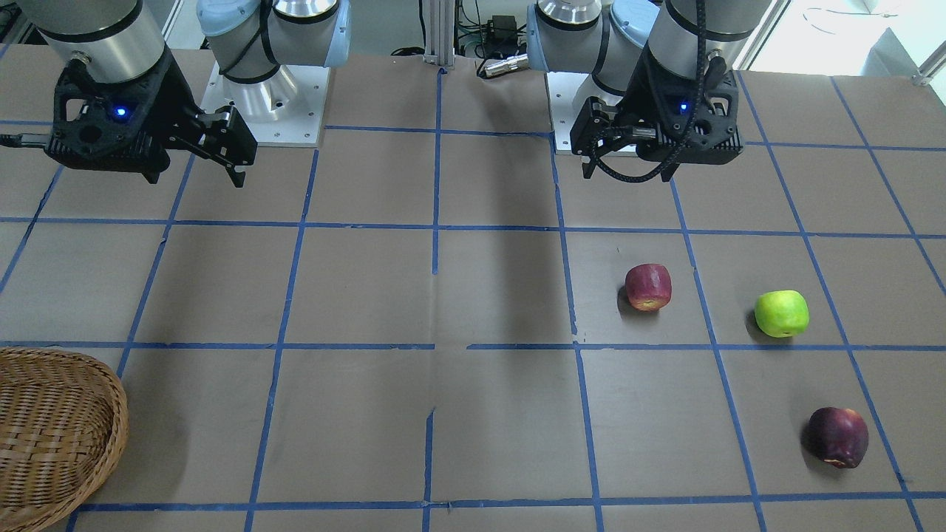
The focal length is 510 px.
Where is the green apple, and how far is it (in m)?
(778, 313), 0.840 m
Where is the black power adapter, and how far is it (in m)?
(501, 41), 2.224 m
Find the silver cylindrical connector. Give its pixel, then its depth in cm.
(510, 63), 117.5 cm
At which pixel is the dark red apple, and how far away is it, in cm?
(839, 437), 74.6 cm
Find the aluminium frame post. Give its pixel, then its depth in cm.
(438, 44), 114.9 cm
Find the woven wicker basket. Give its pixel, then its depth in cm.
(64, 417), 75.2 cm
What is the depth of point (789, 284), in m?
0.946
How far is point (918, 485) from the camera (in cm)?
77.8
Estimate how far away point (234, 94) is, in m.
1.025
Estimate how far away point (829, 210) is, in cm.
103.2
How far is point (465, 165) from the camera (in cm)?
104.7
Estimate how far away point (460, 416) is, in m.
0.798
